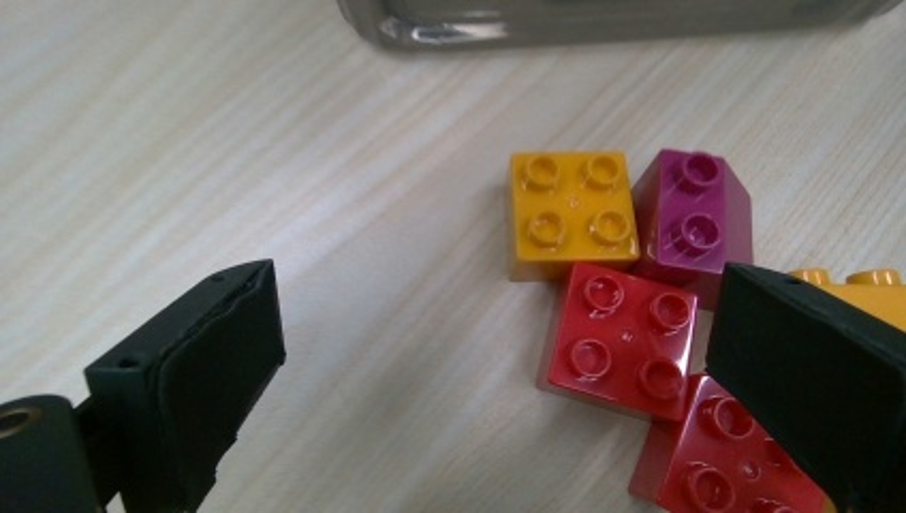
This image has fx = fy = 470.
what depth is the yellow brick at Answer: Its depth is about 12.2 centimetres.
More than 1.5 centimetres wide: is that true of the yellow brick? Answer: Yes.
